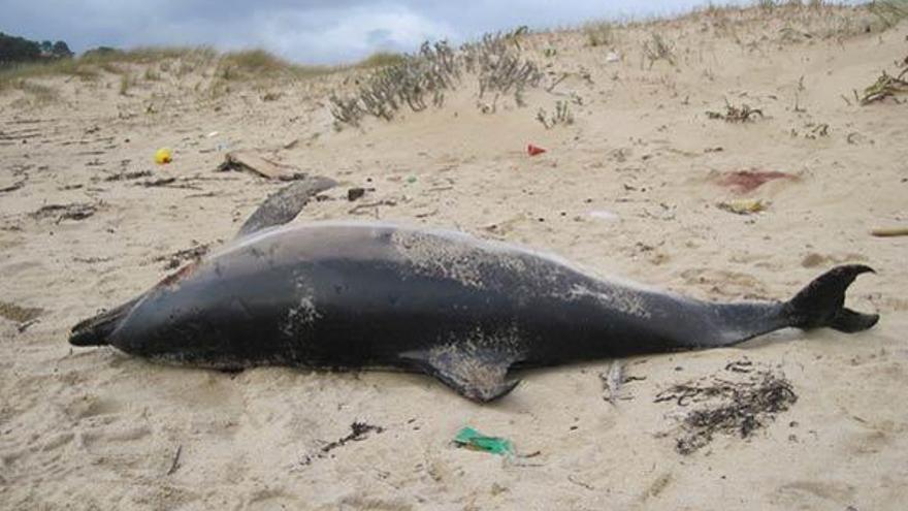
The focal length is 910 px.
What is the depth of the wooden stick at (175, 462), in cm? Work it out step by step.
Edge pixels: (181, 445), (171, 474)
Actual size: about 10.5 cm
Size in pixels = sqrt((181 - 171)^2 + (474 - 445)^2) = 31 px
Depth = focal length * actual size / size in pixels = 910 * 10.5 / 31 = 308.2 cm
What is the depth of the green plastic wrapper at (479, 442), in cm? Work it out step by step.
Edge pixels: (455, 435), (513, 447)
Actual size: about 19.7 cm
Size in pixels = sqrt((513 - 455)^2 + (447 - 435)^2) = 59 px
Depth = focal length * actual size / size in pixels = 910 * 19.7 / 59 = 303.8 cm
